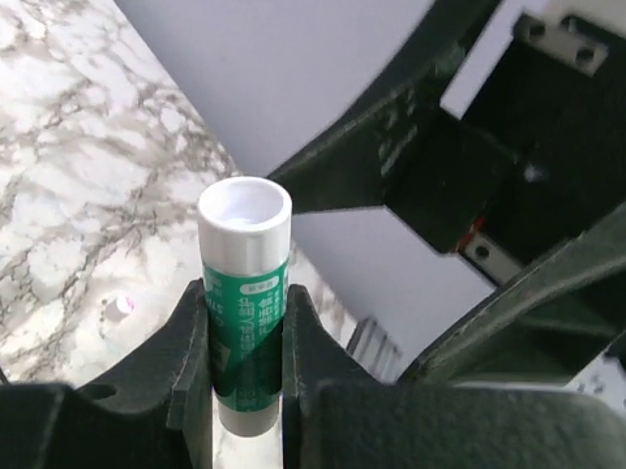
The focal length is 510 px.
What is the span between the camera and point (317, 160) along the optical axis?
181mm

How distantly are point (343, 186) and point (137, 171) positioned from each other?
48.9cm

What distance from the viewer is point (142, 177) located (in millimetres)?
630

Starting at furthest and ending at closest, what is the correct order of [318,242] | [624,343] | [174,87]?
1. [318,242]
2. [174,87]
3. [624,343]

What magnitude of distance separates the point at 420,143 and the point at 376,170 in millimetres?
24

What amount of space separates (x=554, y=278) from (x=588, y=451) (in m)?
0.12

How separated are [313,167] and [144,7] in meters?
0.77

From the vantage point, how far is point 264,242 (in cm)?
10.1

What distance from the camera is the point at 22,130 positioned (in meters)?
0.52

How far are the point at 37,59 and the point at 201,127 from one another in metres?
0.26

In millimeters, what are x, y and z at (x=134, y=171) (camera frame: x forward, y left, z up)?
(624, 223, 79)

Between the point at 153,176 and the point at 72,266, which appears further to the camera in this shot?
the point at 153,176

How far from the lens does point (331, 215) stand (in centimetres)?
83.5

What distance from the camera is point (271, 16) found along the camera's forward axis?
74.8 cm

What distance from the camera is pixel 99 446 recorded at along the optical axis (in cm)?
3.7

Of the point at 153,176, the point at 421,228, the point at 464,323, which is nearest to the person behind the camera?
the point at 464,323

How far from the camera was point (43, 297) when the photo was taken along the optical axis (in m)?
0.45

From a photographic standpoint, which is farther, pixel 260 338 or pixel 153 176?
pixel 153 176

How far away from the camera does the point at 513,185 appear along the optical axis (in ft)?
0.68

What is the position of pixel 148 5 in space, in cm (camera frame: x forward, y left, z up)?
(80.6, 26.8, 37.2)

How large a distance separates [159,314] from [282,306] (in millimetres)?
462

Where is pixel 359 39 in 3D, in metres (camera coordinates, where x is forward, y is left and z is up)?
(0.721, -0.064, 0.274)
